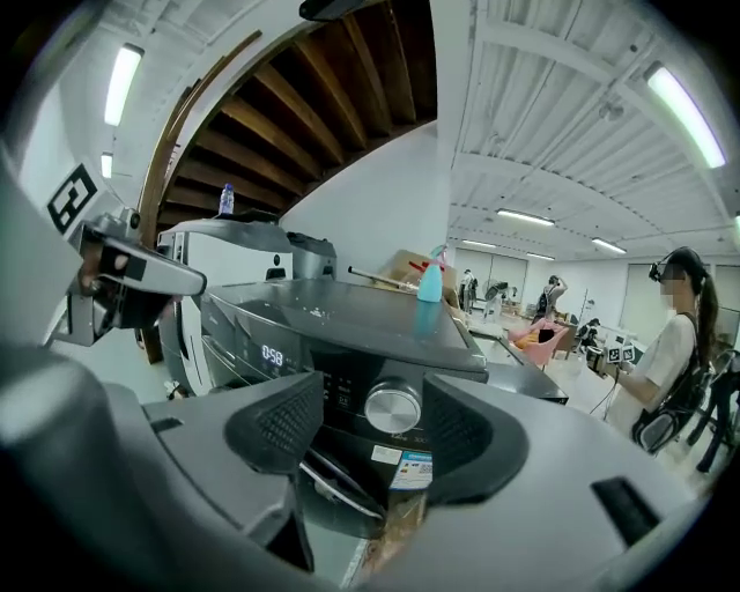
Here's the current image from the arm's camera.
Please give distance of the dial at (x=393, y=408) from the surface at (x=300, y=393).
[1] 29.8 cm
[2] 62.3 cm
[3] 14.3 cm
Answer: 3
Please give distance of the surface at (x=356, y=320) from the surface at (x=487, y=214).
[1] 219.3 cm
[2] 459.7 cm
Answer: 2
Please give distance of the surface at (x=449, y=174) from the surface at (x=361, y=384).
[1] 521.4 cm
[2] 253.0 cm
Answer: 2
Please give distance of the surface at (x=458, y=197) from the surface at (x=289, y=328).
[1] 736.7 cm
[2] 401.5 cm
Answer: 2
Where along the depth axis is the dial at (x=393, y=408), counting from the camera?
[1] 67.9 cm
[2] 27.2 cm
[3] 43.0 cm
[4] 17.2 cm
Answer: 4
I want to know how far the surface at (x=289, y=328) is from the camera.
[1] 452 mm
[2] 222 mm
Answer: 2
